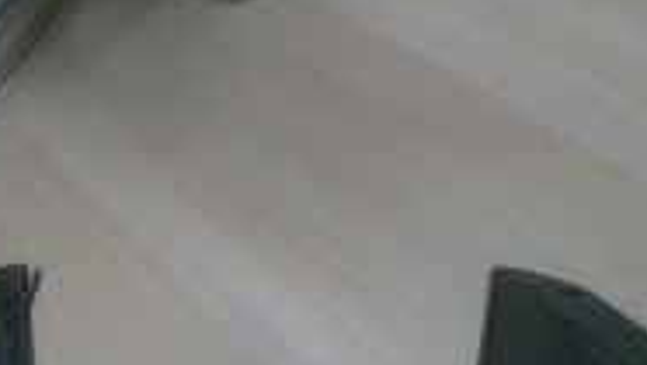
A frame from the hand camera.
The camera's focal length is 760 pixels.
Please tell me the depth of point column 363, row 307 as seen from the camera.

I'd estimate 154 mm.

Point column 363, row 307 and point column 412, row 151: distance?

Estimated: 41 mm.

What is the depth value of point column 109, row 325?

158 mm from the camera.

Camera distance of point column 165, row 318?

Maybe 157 mm.

